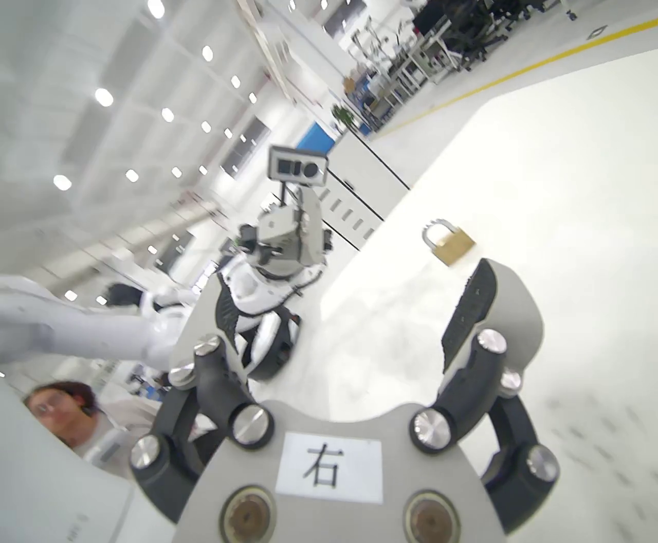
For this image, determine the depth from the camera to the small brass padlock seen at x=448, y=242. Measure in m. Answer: 0.300
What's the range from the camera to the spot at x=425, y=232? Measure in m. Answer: 0.311
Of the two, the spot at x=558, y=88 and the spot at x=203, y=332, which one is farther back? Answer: spot at x=558, y=88
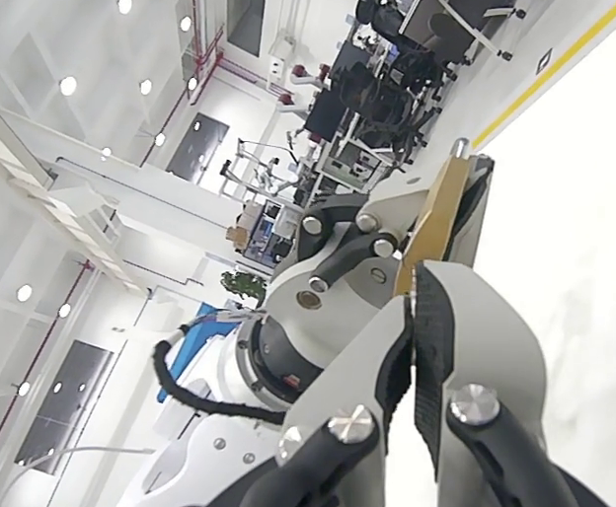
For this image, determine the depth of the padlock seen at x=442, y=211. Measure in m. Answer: 0.155
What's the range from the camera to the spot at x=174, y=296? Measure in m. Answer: 6.761
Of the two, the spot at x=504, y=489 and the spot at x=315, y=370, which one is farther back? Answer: spot at x=315, y=370
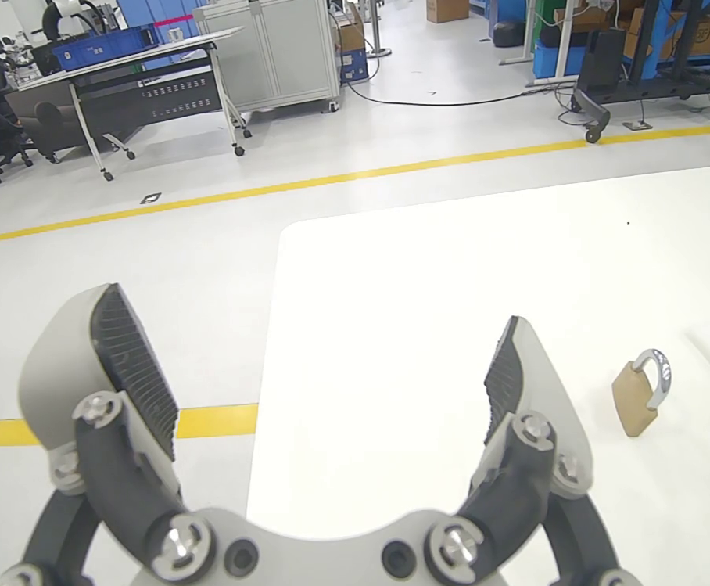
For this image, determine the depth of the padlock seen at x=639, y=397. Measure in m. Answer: 0.264
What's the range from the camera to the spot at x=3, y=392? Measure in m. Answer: 1.281
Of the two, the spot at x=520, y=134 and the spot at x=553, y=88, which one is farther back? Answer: spot at x=553, y=88
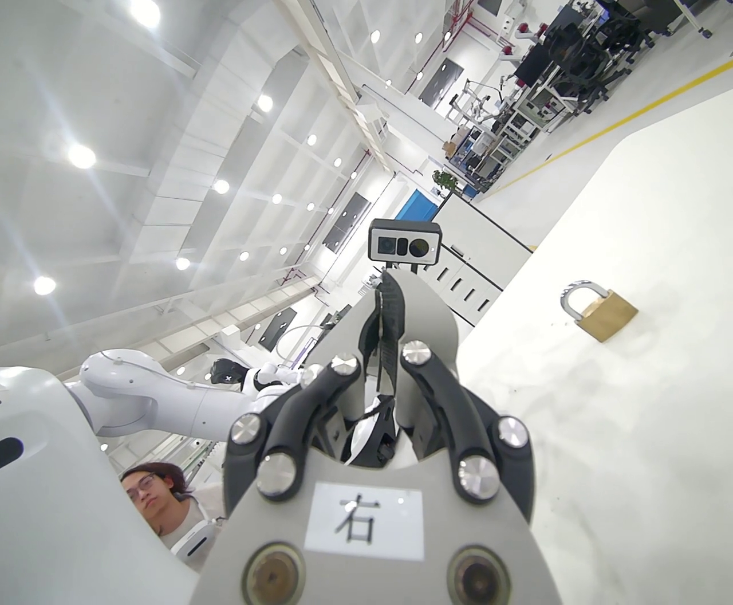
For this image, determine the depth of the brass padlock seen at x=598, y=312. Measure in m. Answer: 0.254
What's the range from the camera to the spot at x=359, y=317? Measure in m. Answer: 0.119
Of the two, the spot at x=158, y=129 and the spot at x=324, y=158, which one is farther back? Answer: spot at x=324, y=158
